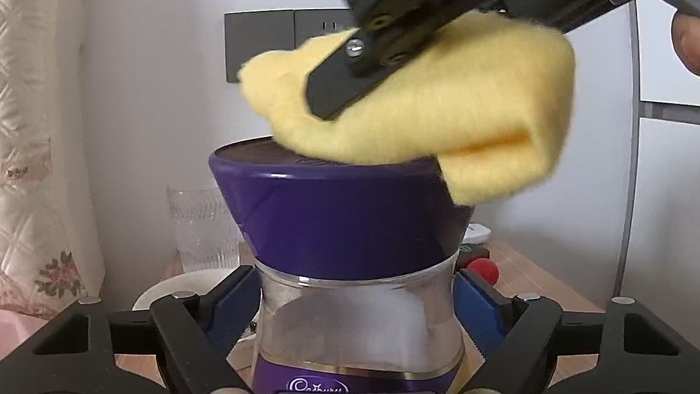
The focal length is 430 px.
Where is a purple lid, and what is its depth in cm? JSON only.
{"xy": [310, 218], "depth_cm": 11.2}
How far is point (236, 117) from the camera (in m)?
0.51
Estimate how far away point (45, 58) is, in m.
0.36
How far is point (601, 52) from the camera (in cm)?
59.0
